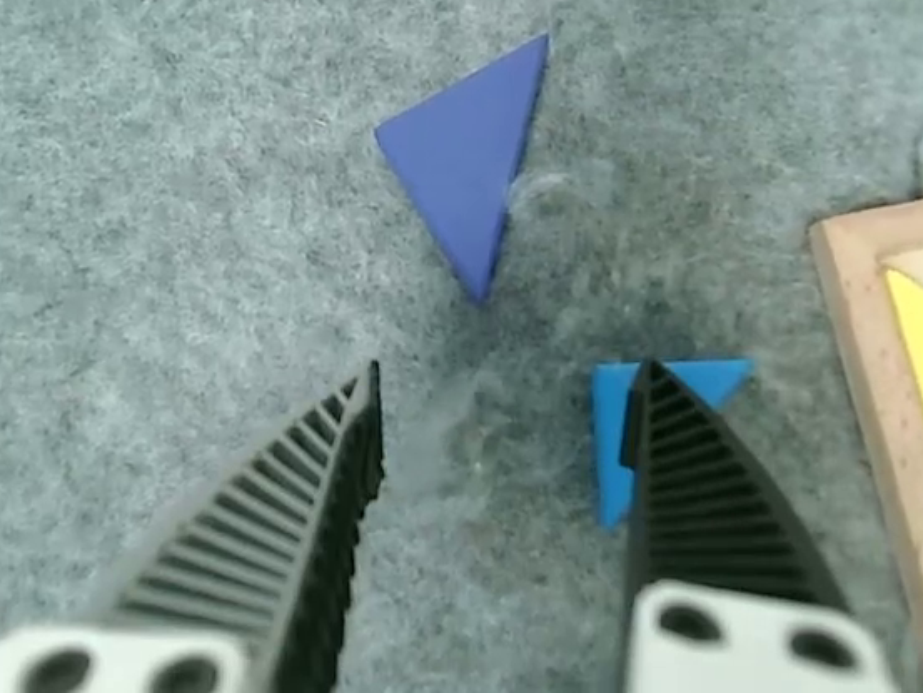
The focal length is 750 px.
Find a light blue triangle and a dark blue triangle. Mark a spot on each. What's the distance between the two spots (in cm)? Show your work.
Light blue triangle: at (715, 379), depth ≈ 16.0 cm
Dark blue triangle: at (454, 149), depth ≈ 17.4 cm
Difference across the image ≈ 7.6 cm
Depth difference = 17.4 - 16.0 = 1.4 cm
Straight-line distance = √(difference across the image² + depth difference²) = √(7.6² + 1.4²) = 7.7 cm
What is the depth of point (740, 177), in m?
0.18
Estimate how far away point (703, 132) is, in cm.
18.1
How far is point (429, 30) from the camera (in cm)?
18.9
